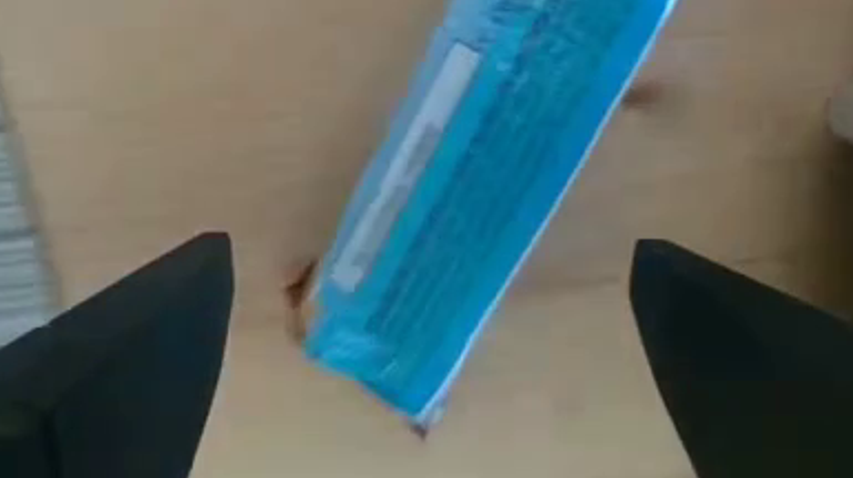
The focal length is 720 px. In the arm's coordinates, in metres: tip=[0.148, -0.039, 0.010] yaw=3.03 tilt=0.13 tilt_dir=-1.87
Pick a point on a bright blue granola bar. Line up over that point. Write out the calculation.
Bright blue granola bar: at (537, 76)
Where the gripper would land: (430, 235)
Gap right in the image ≈ 0.017 m
Gap up in the image ≈ 0.027 m
Image right, in the arm's axes = (cos(yaw), sin(yaw)) = (cos(3.03), sin(3.03)) = (-0.994, 0.111)
Image up, in the arm's axes = (-sin(yaw), cos(yaw)) = (-0.111, -0.994)
Move = gap right · image right + gap up · image up = 0.017 · (-0.994, 0.111) + 0.027 · (-0.111, -0.994) = (-0.020, -0.025) m
New position = tip + move = (0.148, -0.039) + (-0.020, -0.025) = (0.128, -0.064) m
Distance to move = √((-0.020)² + (-0.025)²) = 0.032 m
Lined up already (within 0.02 m)? 0.032 ≥ 0.02, so no
